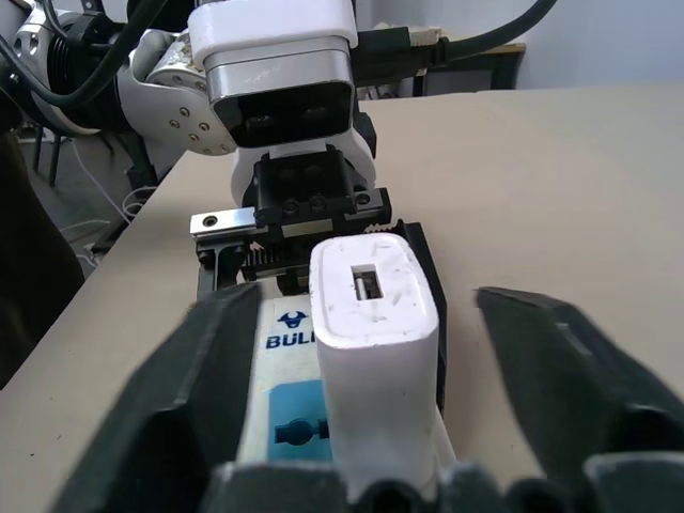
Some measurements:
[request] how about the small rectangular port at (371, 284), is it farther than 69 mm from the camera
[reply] yes
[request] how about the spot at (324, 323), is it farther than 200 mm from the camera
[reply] no
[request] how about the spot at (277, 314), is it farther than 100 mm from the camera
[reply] yes
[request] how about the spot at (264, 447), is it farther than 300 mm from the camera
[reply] no
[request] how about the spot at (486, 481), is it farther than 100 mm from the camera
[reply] no
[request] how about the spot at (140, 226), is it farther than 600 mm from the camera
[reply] no
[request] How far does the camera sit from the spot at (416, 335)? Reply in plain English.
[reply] The spot at (416, 335) sits 84 mm from the camera.
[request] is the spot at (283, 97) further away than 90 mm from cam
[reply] yes
